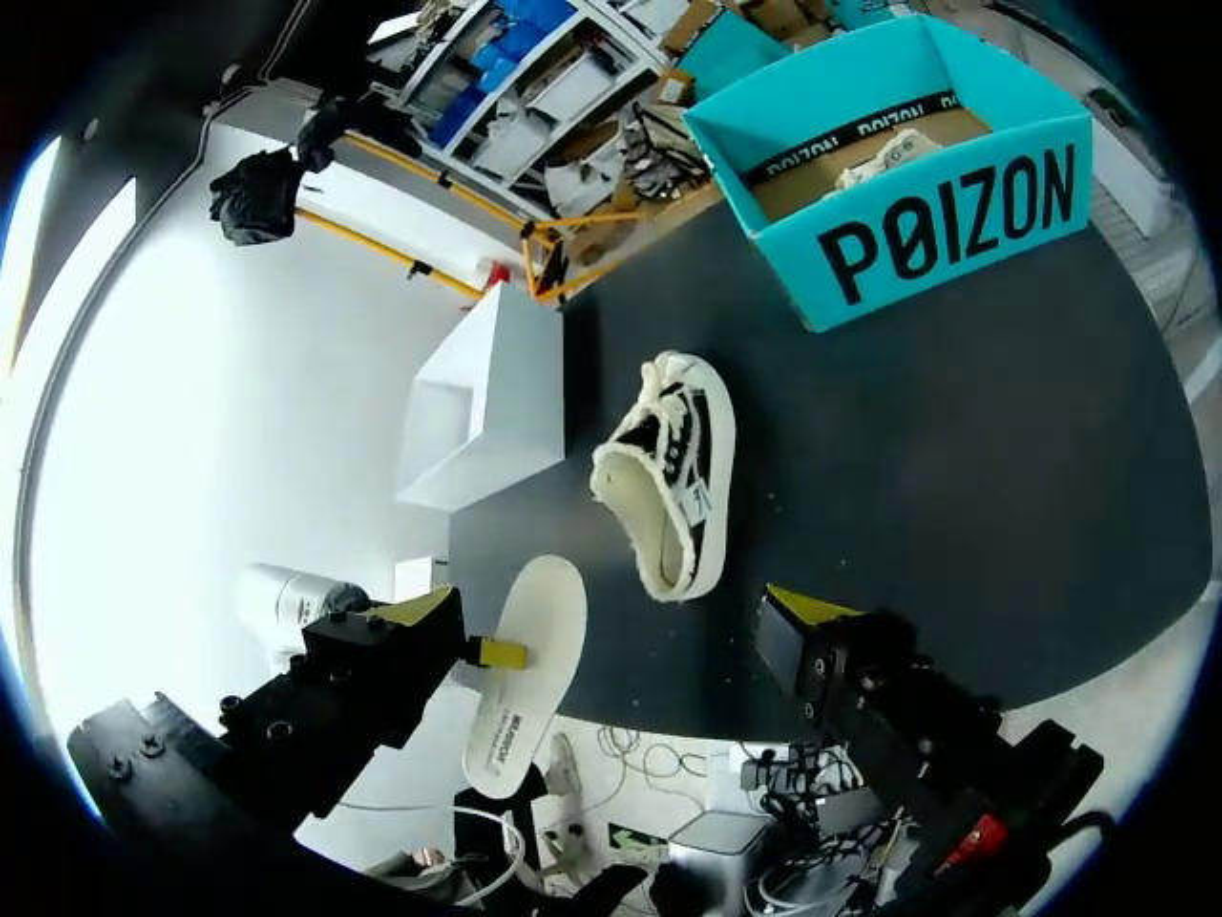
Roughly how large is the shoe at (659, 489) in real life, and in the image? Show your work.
Actual span: about 25.3 cm
Endpoints: (651, 596), (671, 350)
Apparent span = sqrt((671 - 651)^2 + (596 - 350)^2) = 247 px
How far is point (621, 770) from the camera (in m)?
1.19
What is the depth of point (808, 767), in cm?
67.7
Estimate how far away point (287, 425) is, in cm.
125.9
